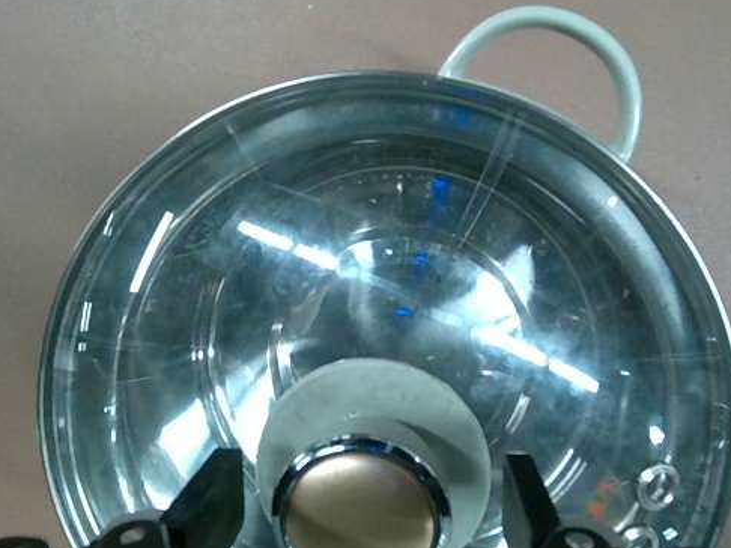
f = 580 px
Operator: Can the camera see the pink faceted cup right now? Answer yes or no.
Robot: No
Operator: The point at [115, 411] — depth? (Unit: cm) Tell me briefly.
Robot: The camera is 22.5 cm from the point at [115, 411].
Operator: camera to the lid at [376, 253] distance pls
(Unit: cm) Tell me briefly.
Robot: I'd say 24.6 cm.
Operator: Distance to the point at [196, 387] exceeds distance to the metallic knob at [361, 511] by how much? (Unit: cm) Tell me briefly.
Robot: Approximately 10.2 cm.
